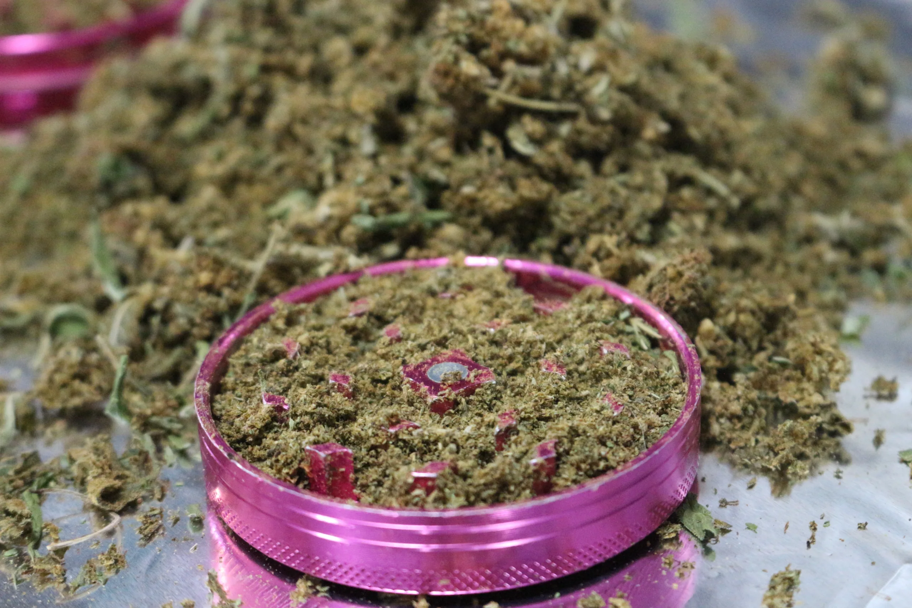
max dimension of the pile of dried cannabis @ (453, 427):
2 inches
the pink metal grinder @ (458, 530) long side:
2 inches
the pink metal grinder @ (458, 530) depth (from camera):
5 inches
